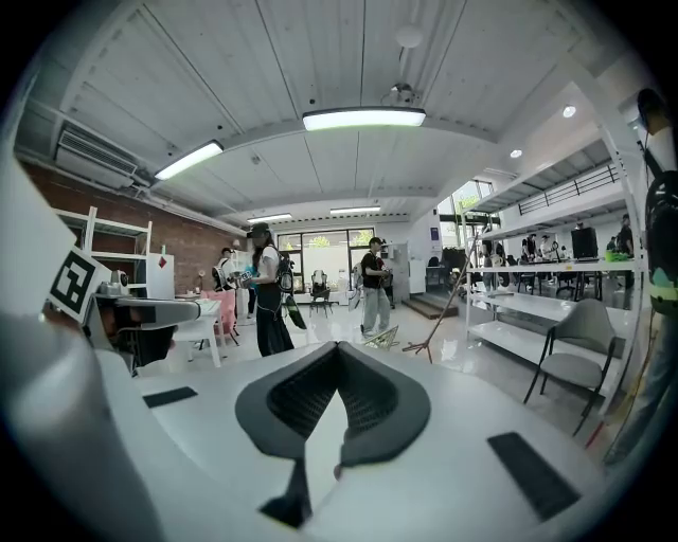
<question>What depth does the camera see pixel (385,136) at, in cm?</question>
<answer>176.7 cm</answer>
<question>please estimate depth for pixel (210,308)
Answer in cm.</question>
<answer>133.5 cm</answer>
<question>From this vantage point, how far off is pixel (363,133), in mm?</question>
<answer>1744 mm</answer>
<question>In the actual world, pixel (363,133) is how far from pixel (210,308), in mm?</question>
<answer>2759 mm</answer>
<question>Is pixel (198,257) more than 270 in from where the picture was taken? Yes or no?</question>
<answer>No</answer>
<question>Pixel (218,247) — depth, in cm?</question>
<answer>387.0 cm</answer>
